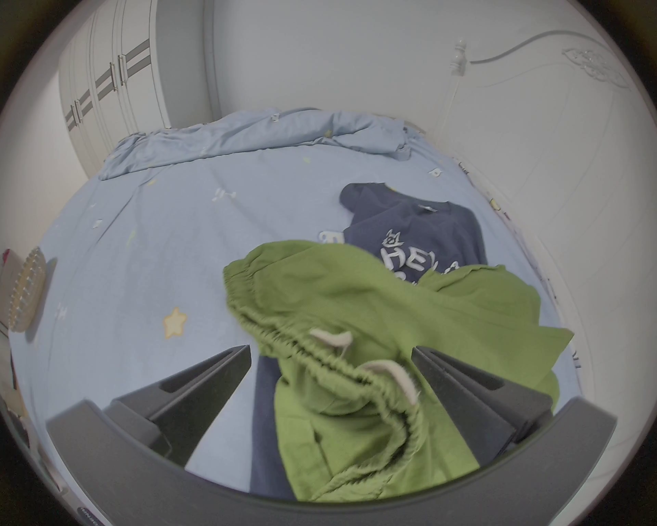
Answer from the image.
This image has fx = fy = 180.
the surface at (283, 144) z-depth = 17.8 inches
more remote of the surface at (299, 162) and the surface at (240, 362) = the surface at (299, 162)
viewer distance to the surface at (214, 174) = 13.4 inches
